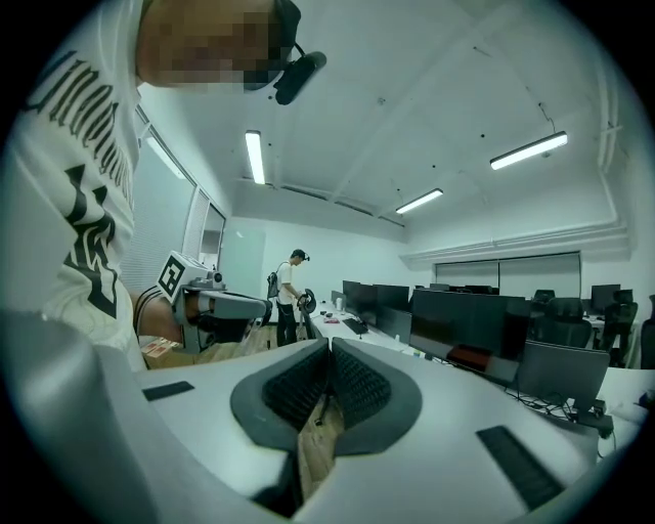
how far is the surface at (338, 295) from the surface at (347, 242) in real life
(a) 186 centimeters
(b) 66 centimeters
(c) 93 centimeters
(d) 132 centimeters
a
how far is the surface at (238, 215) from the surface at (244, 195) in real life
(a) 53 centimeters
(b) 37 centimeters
a
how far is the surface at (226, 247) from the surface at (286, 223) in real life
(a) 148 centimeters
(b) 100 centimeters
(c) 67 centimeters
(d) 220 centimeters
a
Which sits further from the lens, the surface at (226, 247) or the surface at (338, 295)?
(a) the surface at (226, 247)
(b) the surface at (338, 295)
a
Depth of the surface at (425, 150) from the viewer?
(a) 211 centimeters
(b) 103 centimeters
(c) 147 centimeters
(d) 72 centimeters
a
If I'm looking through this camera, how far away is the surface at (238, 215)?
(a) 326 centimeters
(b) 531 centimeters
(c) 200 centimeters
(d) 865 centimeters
a
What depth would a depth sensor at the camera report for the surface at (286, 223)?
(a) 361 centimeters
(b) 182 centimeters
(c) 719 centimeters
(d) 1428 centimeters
a
